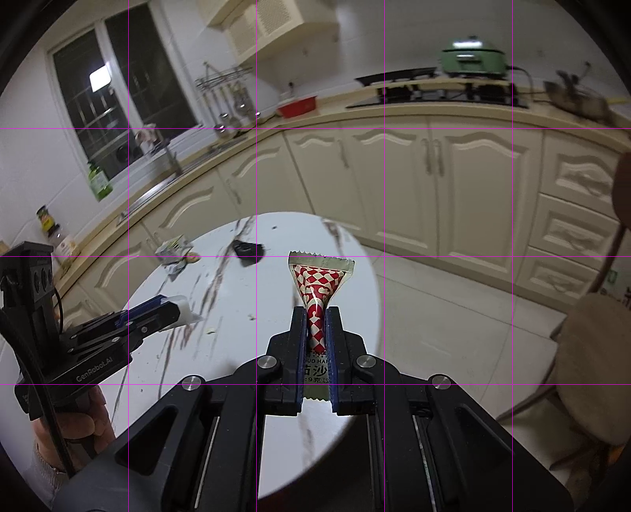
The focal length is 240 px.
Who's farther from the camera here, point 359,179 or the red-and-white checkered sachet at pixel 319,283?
point 359,179
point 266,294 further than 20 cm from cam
yes
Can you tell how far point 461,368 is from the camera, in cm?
approx. 73.9 cm
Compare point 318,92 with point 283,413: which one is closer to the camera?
point 283,413
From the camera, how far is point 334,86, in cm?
approx. 141.3 cm
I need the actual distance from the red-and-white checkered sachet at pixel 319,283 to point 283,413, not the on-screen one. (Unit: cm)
approx. 8.0 cm
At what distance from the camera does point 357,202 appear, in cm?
approx. 123.3 cm
